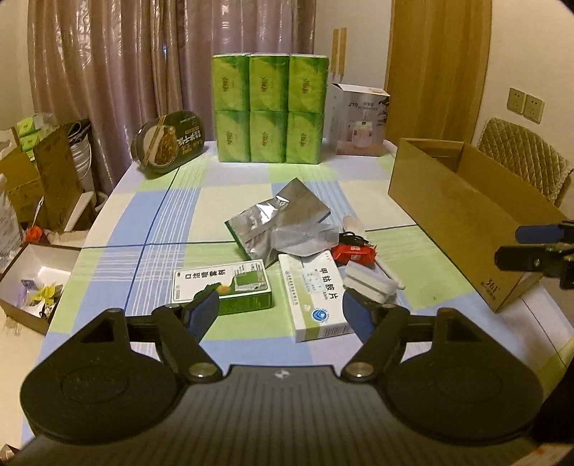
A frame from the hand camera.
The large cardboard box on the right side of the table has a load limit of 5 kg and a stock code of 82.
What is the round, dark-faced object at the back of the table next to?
It is next to the stack of packages, on their left.
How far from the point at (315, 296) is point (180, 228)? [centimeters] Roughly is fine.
Around 25 cm.
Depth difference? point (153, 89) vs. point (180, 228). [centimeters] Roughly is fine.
Around 81 cm.
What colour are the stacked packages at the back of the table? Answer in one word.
Green
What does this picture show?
A white table seen from a gripper's camera, with small boxes and packets in the middle, a stack of green packages at the back, and cardboard boxes around it.
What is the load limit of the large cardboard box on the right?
5 kg
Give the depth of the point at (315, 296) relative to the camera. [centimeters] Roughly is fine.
Around 29 cm.
